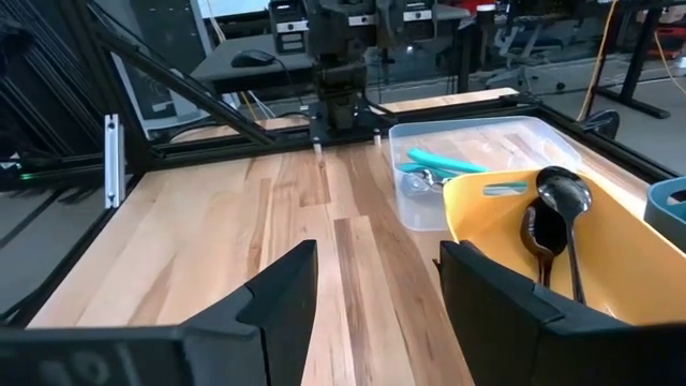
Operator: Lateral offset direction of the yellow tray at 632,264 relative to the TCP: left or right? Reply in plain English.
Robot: With the gripper as reference, the yellow tray at 632,264 sits to the right.
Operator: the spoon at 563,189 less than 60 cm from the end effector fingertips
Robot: yes
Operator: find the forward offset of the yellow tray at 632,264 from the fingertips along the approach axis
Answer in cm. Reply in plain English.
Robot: The approach depth from the fingertips to the yellow tray at 632,264 is about 14.0 cm.
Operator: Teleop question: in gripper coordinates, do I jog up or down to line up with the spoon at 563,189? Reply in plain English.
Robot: For pointing at the spoon at 563,189, the required vertical shift in the gripper's own frame is down.
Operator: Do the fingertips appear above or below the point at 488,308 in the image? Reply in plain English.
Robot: The fingertips appear above the point at 488,308 in the image.
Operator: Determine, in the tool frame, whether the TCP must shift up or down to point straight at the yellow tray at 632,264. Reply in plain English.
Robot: In gripper coordinates, the vertical direction toward the yellow tray at 632,264 is down.
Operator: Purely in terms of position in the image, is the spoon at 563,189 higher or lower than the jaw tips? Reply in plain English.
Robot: In the image, the spoon at 563,189 appears higher than the jaw tips.
